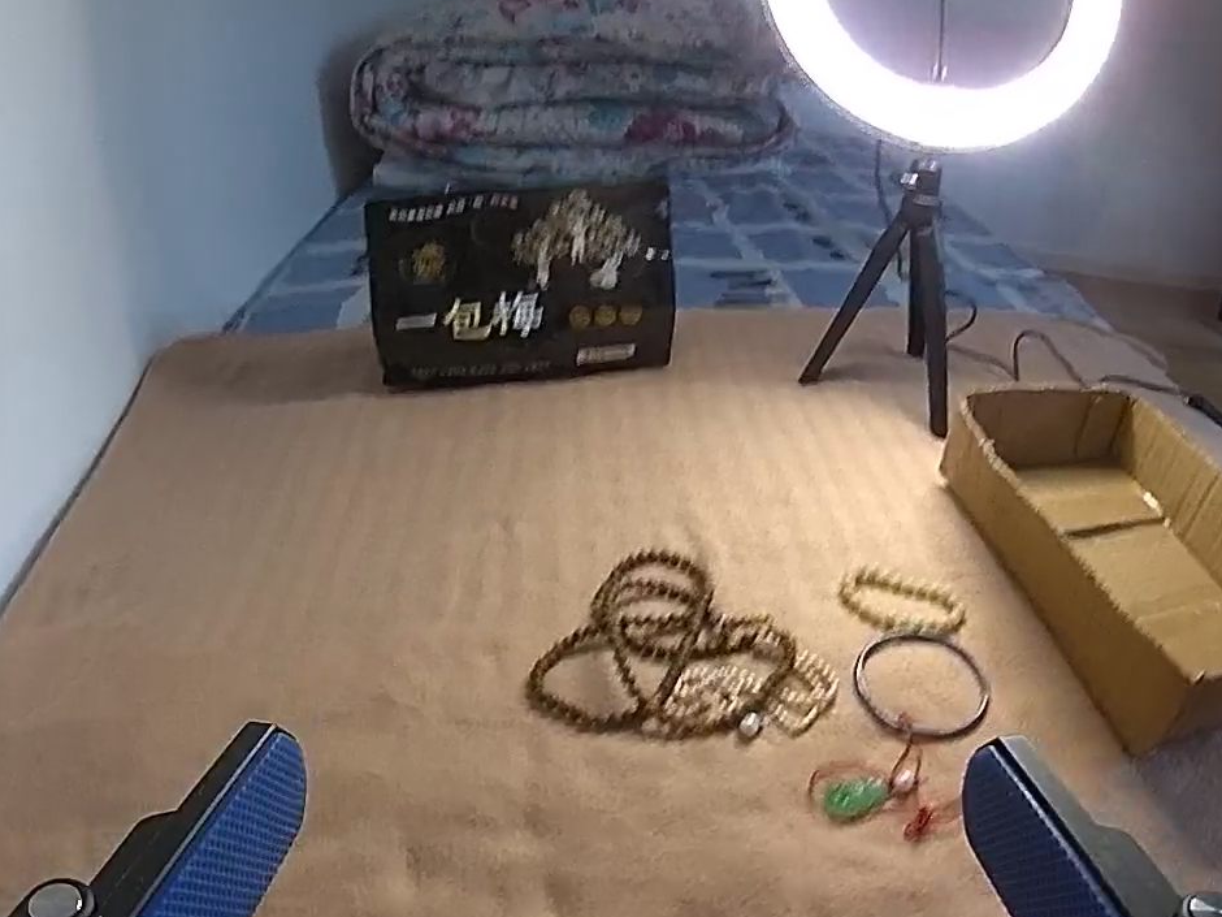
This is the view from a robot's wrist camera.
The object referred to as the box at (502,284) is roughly 23.3cm long.
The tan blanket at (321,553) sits 45.7cm from the camera.
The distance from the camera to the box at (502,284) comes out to 58.8cm.
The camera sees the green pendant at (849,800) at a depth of 32.5cm.
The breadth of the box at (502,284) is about 14.5cm.
